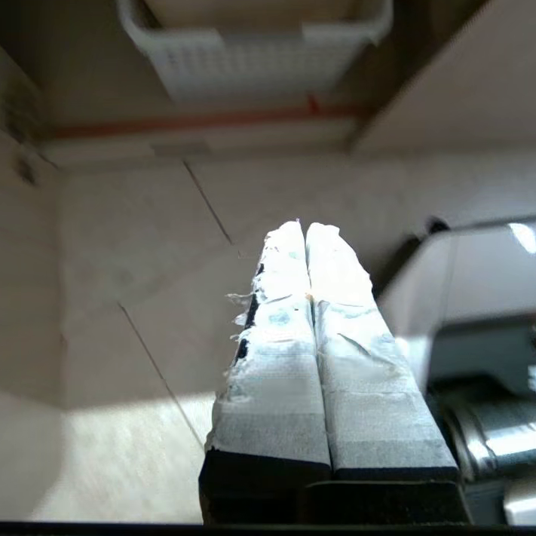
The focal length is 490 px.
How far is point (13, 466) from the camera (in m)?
0.493
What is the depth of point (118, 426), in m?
0.683
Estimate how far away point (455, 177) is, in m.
0.748
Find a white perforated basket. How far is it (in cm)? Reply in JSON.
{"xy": [213, 65], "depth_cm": 52.2}
